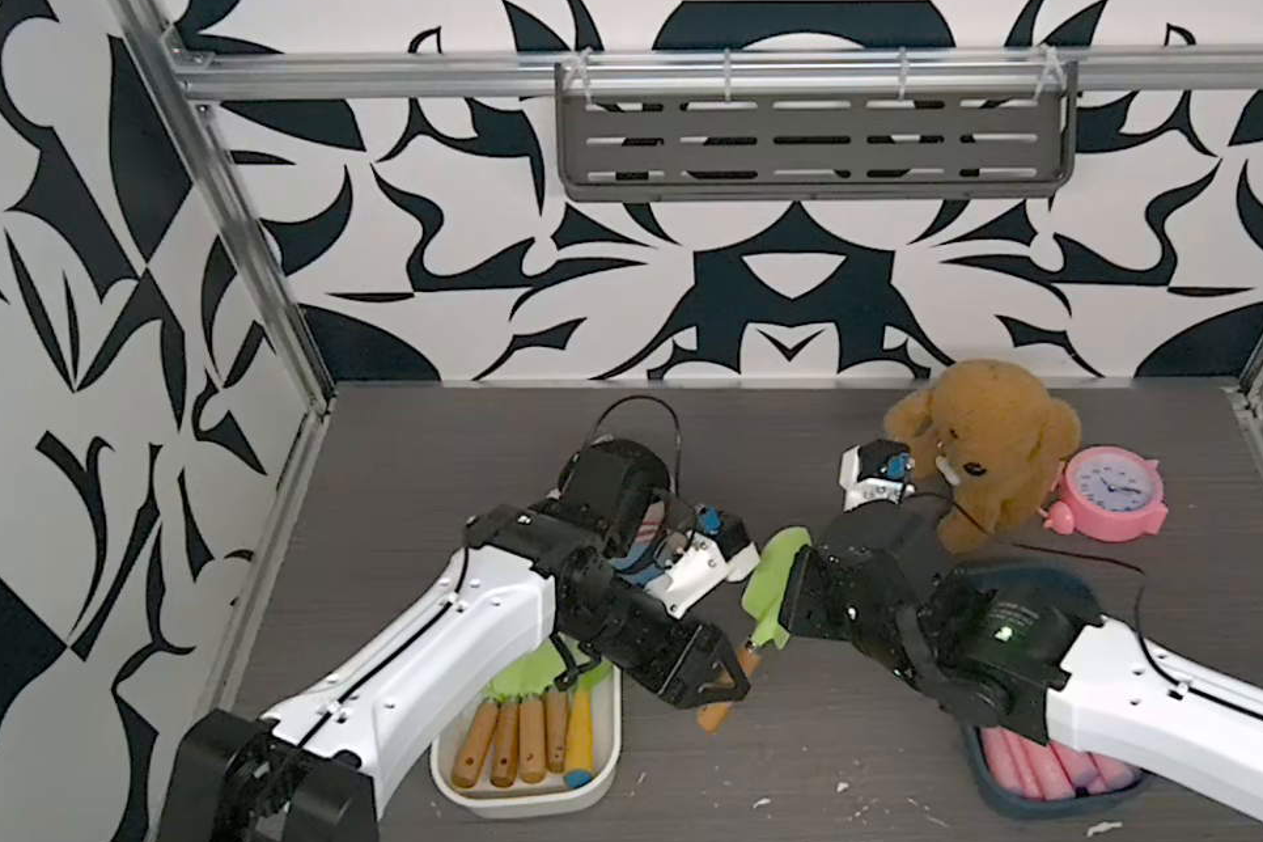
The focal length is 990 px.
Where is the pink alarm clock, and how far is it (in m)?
(1103, 493), 1.101 m
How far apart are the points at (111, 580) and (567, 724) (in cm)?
42.4
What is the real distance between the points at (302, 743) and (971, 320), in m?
0.941
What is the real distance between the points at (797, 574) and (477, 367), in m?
0.714
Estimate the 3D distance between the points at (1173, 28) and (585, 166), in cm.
57.5
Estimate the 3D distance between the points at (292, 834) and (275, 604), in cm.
67.6
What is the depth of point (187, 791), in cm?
45.4
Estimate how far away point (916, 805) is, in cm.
90.5
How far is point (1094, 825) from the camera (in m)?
0.887
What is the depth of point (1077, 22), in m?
0.929
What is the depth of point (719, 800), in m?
0.902
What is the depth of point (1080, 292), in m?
1.183
